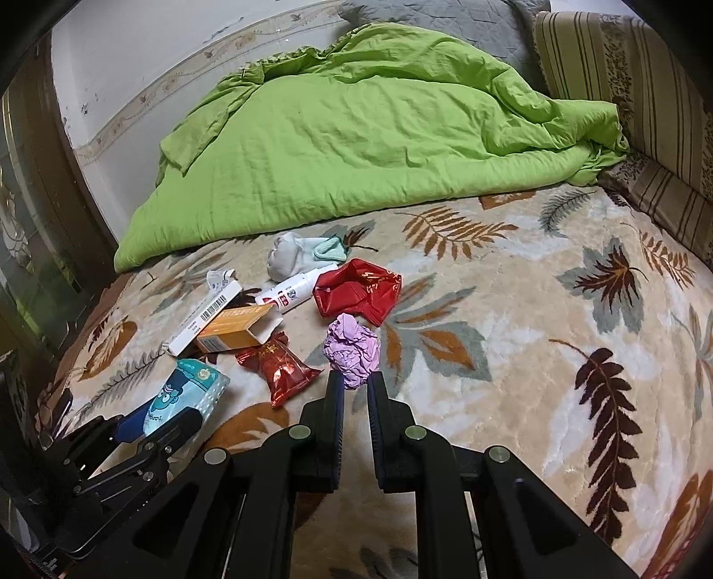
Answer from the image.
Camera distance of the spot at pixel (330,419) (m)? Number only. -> 0.088
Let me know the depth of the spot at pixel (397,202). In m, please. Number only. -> 0.413
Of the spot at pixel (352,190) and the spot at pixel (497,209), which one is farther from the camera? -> spot at pixel (352,190)
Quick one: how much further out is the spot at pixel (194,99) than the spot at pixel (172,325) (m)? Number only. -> 0.266
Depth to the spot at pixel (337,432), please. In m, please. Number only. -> 0.084
